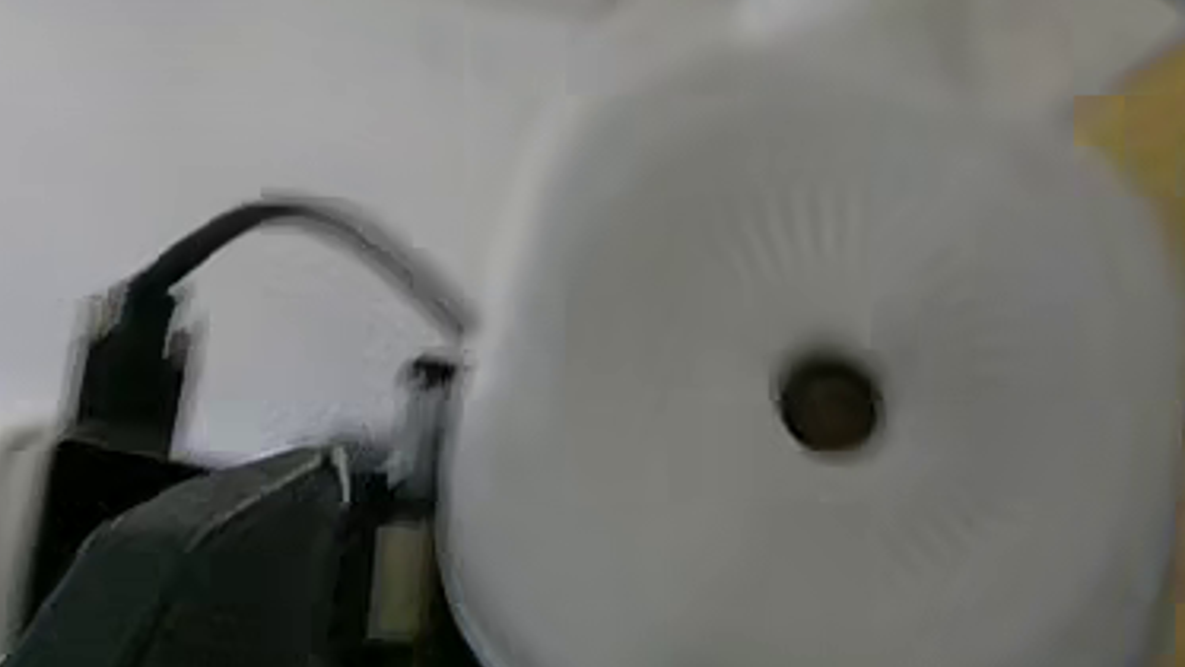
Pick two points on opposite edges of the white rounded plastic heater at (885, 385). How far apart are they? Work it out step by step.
Real span ~ 5.4 cm
Edges: (486, 330), (1181, 427)
Span in pixels = sqrt((1181 - 486)**2 + (427 - 330)**2) = 702 px
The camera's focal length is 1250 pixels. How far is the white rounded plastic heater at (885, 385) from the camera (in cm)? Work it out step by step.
Depth = focal length * real span / span in pixels = 1250 * 5.4 / 702 = 9.6 cm
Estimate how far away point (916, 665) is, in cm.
9.2
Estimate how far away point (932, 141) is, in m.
0.096
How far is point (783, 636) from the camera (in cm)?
9.4
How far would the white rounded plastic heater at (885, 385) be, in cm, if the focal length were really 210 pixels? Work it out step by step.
Depth = focal length * real span / span in pixels = 210 * 5.4 / 702 = 1.6 cm
